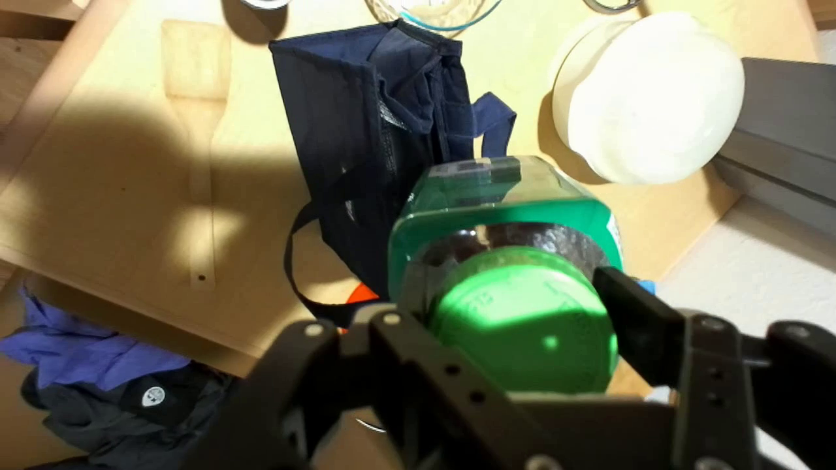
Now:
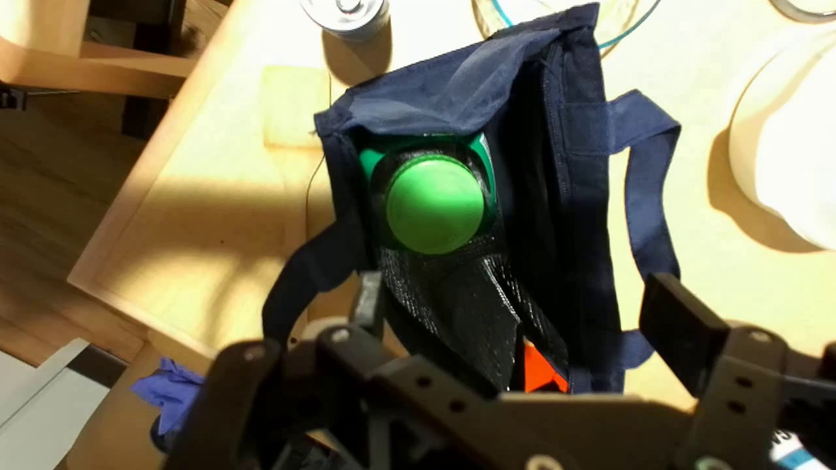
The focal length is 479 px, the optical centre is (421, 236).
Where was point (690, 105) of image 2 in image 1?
[524, 75]
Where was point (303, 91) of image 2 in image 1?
[204, 46]
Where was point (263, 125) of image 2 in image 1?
[164, 76]
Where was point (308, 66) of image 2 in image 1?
[208, 23]
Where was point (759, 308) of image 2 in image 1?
hidden
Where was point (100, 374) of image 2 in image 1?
out of view
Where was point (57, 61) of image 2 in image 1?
out of view
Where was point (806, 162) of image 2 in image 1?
[599, 120]
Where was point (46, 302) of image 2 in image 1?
out of view
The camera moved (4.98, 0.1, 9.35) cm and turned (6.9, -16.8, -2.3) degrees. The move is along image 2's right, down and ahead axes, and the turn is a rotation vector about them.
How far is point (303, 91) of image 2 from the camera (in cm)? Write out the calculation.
Match in image 1: (204, 46)
Lens distortion: small
Corrected for the turn = (204, 46) rotated by (-6.9, 16.8, 2.3) degrees = (368, 117)
Parallax in x = 368 - 303 = 65 px
Pixels from centre = 368 - 421 = -53 px
Depth = (focal length * move right - pixels from centre * move ahead) / parallax = (479 * 4.98 - (-53) * 9.35) / 65 = (2385.42 - (-495.55)) / 65 = 2880.97 / 65 = 44.3 cm
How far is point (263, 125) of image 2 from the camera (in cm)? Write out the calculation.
Match in image 1: (164, 76)
Lens distortion: small
Corrected for the turn = (164, 76) rotated by (-6.9, 16.8, 2.3) degrees = (334, 144)
Parallax in x = 334 - 263 = 71 px
Pixels from centre = 334 - 421 = -87 px
Depth = (focal length * move right - pixels from centre * move ahead) / parallax = (479 * 4.98 - (-87) * 9.35) / 71 = (2385.42 - (-813.45)) / 71 = 3198.87 / 71 = 45.1 cm
